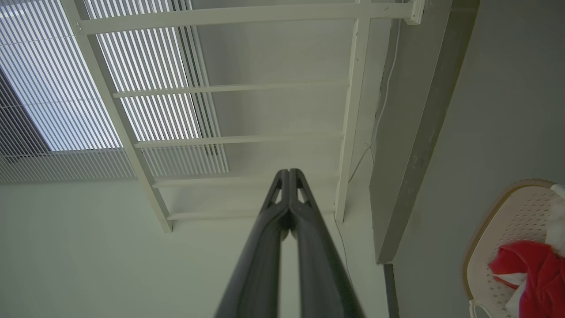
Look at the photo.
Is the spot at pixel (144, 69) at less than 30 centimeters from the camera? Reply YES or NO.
NO.
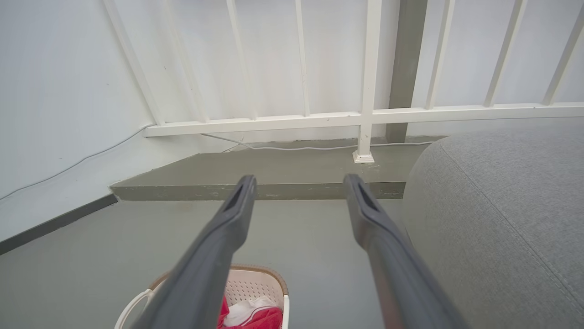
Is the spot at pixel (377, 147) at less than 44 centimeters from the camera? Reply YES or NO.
NO.
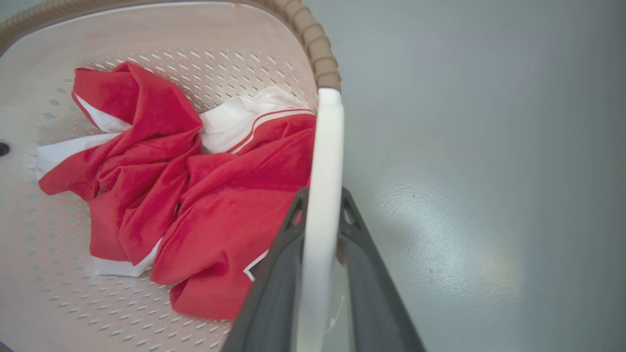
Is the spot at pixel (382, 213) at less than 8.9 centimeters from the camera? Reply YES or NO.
NO.
